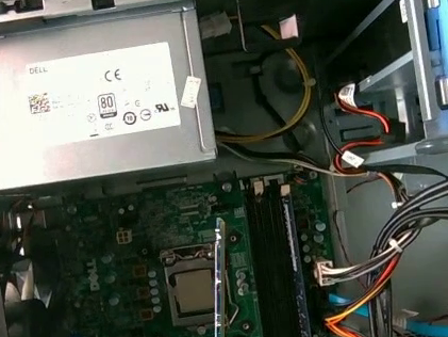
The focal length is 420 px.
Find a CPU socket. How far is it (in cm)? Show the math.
Pixel: (189, 265)
Opposite edges: (186, 247), (195, 325)
Span in pixels = √((195 − 186)² + (325 − 247)²) = 79 px
Actual span ≈ 6.4 cm
Depth = focal length × actual span ÷ span in pixels = 420 × 6.4 ÷ 79 = 34.0 cm
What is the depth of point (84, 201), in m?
0.356
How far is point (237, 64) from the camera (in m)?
0.363
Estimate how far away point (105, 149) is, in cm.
21.3
